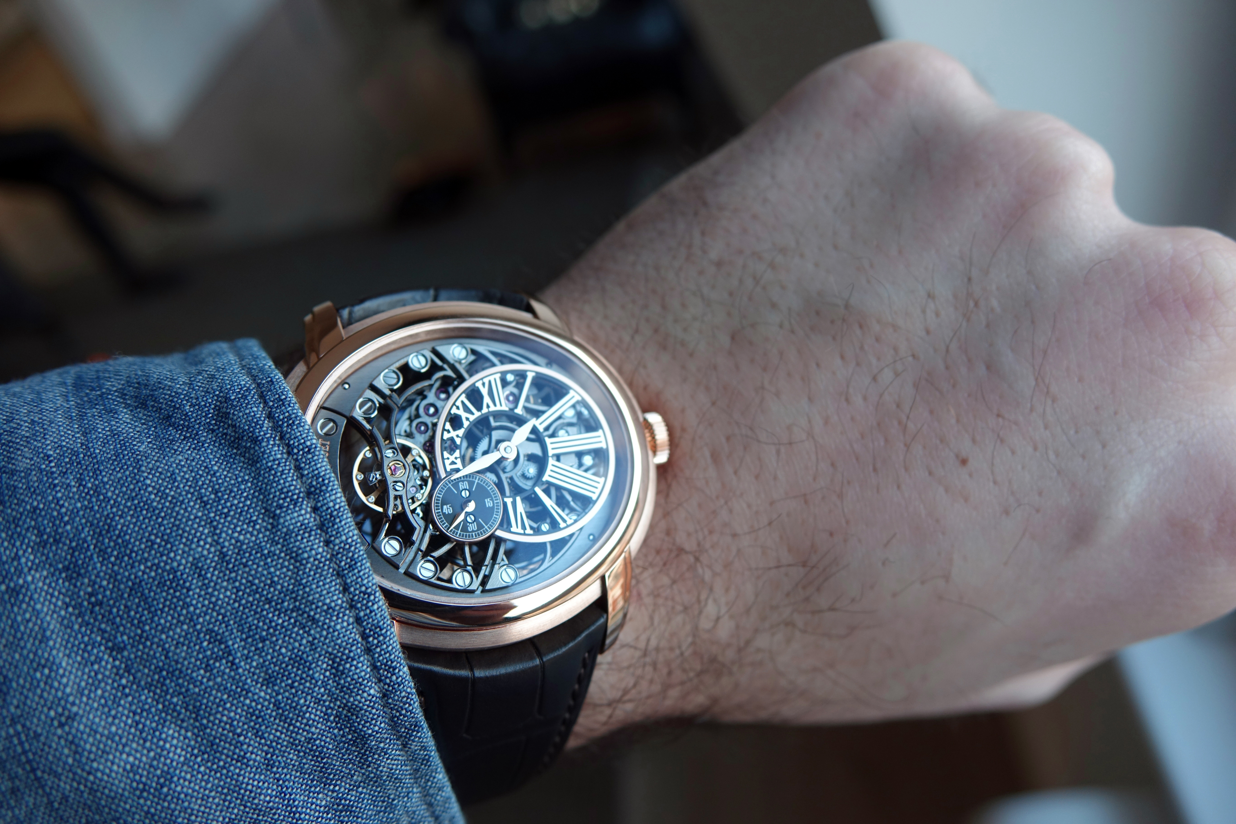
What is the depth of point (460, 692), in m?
0.105
